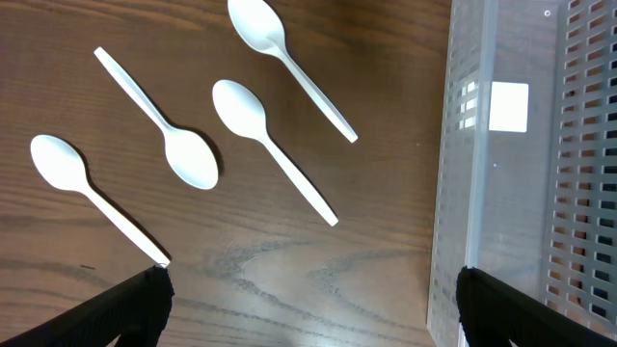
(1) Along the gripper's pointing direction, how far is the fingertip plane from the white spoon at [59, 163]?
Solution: 187 millimeters.
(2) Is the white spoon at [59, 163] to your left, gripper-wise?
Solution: Yes.
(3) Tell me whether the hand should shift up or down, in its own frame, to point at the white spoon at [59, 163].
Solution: Down.
